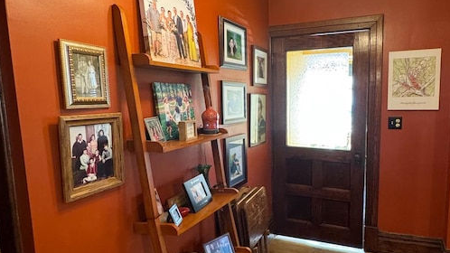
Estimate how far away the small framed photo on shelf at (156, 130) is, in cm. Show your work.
Endpoints: (150, 117), (158, 142)
Physical size ~ 13.5 cm
Size in the image = sqrt((158 - 150)**2 + (142 - 117)**2) = 26 px
Focal length ~ 310 px
Distance from the camera = focal length * physical size / size in the image = 310 * 13.5 / 26 = 161.0 cm
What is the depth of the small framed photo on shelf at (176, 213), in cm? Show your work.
Endpoints: (170, 205), (179, 226)
Physical size ~ 11.3 cm
Size in the image = sqrt((179 - 170)**2 + (226 - 205)**2) = 23 px
Distance from the camera = focal length * physical size / size in the image = 310 * 11.3 / 23 = 152.3 cm
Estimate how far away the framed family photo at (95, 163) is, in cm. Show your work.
Endpoints: (89, 114), (89, 197)
Physical size ~ 34.1 cm
Size in the image = 197 - 114 = 83 px
Distance from the camera = focal length * physical size / size in the image = 310 * 34.1 / 83 = 127.4 cm
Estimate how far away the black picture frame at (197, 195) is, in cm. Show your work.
Endpoints: (191, 177), (204, 207)
Physical size ~ 18.9 cm
Size in the image = sqrt((204 - 191)**2 + (207 - 177)**2) = 33 px
Distance from the camera = focal length * physical size / size in the image = 310 * 18.9 / 33 = 177.5 cm
